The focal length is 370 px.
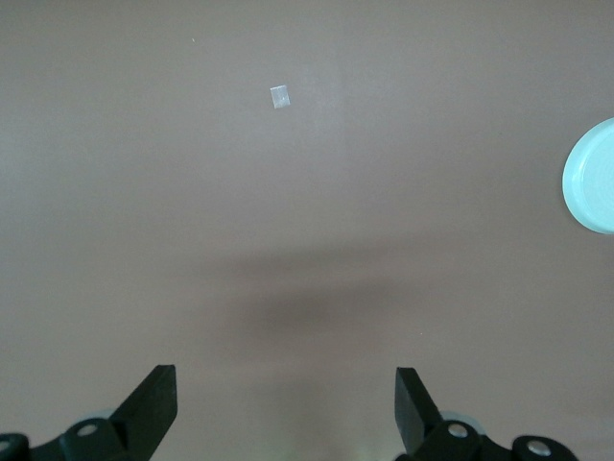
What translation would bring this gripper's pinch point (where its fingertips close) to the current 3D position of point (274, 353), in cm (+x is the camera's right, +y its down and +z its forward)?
(-4.9, 13.9, 46.4)

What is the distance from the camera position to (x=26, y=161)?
574 mm

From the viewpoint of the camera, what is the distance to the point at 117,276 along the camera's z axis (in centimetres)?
60.7

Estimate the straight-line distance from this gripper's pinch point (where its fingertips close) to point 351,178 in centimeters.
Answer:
44.1

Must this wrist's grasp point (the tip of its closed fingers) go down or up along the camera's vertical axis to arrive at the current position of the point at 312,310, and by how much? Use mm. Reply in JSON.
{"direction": "down", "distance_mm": 63}

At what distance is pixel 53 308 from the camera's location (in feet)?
2.028

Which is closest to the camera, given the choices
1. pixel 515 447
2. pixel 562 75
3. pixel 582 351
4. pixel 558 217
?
pixel 515 447

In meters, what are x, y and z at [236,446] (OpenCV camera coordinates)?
(-0.132, 0.379, 0.661)

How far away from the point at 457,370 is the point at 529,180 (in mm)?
332

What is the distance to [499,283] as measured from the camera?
60.2 centimetres

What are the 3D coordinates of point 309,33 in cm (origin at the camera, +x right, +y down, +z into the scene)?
(-0.1, -29.2, 53.7)

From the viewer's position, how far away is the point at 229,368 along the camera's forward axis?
63.4 cm

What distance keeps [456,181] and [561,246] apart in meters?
0.204

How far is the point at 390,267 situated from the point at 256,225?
0.225 meters

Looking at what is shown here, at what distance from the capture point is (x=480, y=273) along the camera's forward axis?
599 mm

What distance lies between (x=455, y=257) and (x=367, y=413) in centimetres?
30.9

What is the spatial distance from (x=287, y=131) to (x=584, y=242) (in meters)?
0.503

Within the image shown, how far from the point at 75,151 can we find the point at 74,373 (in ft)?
1.240

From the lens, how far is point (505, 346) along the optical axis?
0.621m

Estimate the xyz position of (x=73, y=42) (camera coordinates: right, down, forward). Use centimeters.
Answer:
(-34.8, -28.2, 54.2)

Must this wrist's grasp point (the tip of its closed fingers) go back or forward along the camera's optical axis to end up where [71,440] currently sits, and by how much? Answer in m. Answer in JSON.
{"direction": "back", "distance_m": 0.064}

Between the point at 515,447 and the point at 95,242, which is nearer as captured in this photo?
the point at 515,447

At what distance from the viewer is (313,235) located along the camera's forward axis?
1.936ft

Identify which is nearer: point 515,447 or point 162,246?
point 515,447

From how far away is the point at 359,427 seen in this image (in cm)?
65.1

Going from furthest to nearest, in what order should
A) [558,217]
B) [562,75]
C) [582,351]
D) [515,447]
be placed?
[582,351], [558,217], [562,75], [515,447]
